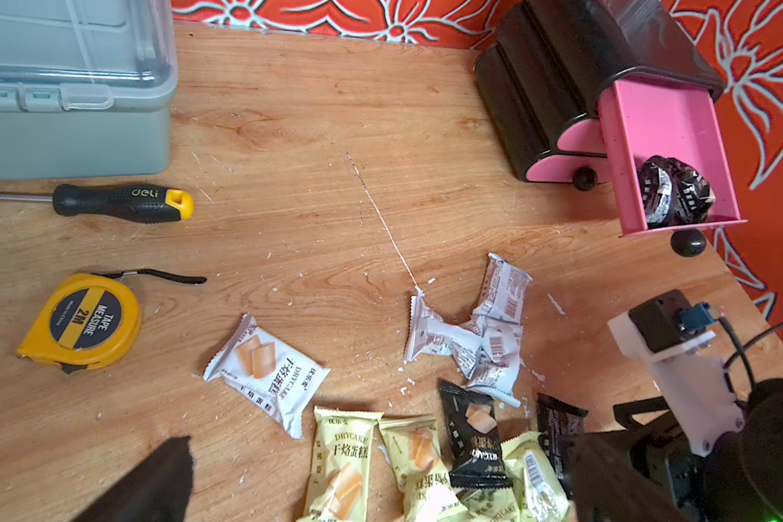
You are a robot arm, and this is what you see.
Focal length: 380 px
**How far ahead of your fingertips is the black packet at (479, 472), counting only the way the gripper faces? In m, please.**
0.131 m.

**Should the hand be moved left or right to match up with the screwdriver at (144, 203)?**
Left.

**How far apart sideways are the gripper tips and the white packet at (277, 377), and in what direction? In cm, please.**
Left by 7.4 cm.

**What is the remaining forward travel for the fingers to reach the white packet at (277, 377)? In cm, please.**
15.2 cm.

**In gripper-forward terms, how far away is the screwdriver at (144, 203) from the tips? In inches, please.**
9.0 in.

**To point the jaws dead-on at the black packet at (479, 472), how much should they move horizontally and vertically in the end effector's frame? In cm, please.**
Right by 8.2 cm and down by 20.7 cm.

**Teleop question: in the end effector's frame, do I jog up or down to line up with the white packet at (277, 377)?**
Down.

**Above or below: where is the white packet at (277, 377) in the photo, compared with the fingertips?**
Above.

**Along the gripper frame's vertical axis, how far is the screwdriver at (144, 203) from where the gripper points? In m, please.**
Down by 0.031 m.

